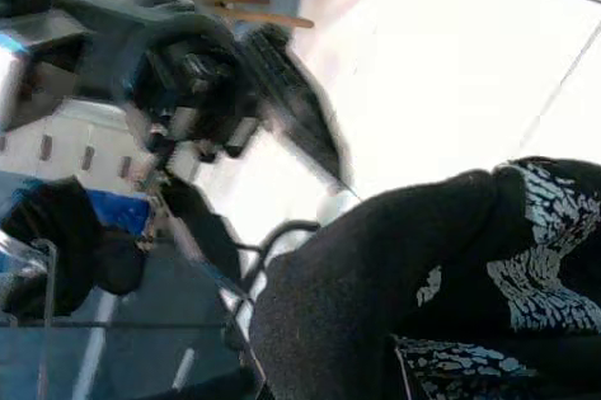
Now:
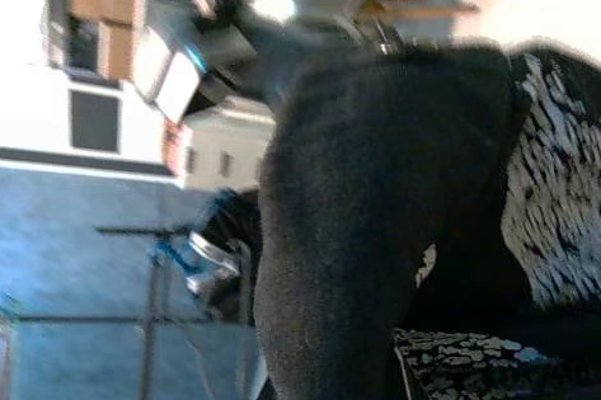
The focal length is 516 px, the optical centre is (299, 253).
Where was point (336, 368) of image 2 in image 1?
on the gripper
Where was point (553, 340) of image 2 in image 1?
on the gripper
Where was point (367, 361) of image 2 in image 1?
on the gripper
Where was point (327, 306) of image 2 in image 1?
on the gripper
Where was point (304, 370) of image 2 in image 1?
on the gripper
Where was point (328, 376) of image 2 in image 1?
on the gripper
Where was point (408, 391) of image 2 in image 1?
on the gripper
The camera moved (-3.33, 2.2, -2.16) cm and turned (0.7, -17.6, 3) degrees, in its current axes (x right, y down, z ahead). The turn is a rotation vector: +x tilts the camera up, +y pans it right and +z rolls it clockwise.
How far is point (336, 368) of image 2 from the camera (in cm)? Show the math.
In image 1: it moves with the camera, so can't triangulate
Depth by eye ≈ 6.9 cm
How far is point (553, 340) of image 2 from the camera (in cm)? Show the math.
In image 1: it moves with the camera, so can't triangulate
Depth by eye ≈ 11.7 cm
